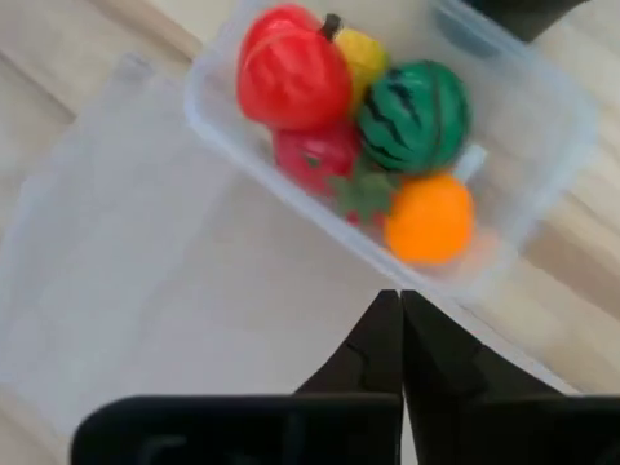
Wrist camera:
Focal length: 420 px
the striped green watermelon at pixel x=415, y=115_width:
5.4 cm.
farther target (the yellow fruit at pixel x=361, y=47, the striped green watermelon at pixel x=415, y=115):
The yellow fruit.
line length the striped green watermelon at pixel x=415, y=115 to the yellow fruit at pixel x=361, y=47:
7.1 cm.
